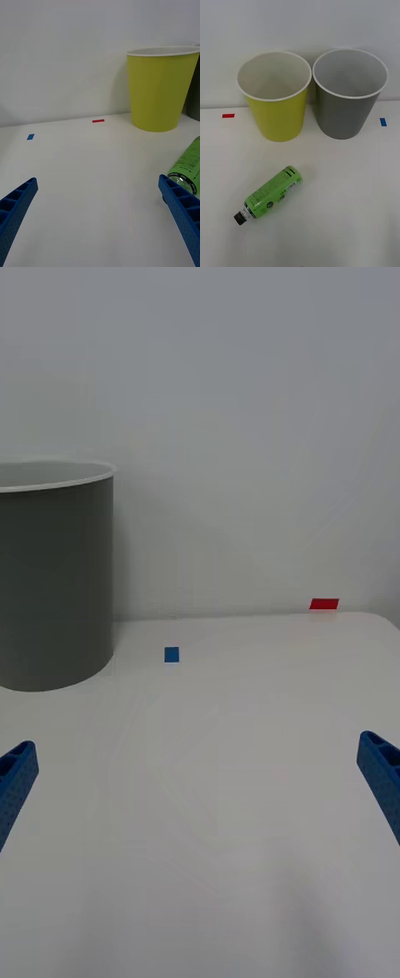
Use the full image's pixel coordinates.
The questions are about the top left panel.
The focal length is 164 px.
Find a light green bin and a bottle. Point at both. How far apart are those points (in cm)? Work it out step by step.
Light green bin: pixel (160, 96), depth: about 45.3 cm
Bottle: pixel (189, 165), depth: about 30.5 cm
Difference in the image plane: about 16.2 cm
Depth difference = 45.3 - 30.5 = 14.8 cm
Total distance = sqrt(difference in the image plane^2 + depth difference^2) = sqrt(16.2^2 + 14.8^2) = 21.9 cm
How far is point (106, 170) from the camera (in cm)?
39.2
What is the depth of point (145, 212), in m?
0.29
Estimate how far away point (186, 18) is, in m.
0.52
